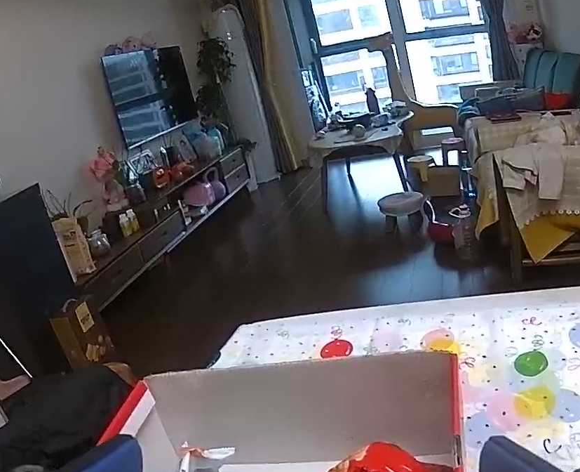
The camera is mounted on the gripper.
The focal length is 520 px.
Q1. Kindly provide the distance between pixel (442, 90) and pixel (26, 30). Use m. Roughly is fine.
A1. approximately 3.6 metres

Q2. Find the distance between pixel (306, 286) and the camera. Use m. Roughly is fine.
A2. approximately 2.6 metres

Q3. If I drew a straight line from pixel (554, 125) to pixel (306, 286), how long would it be? Use m. Roughly is fine.
A3. approximately 1.4 metres

Q4. which one is more distant pixel (554, 125) or pixel (442, 90)
A4. pixel (442, 90)

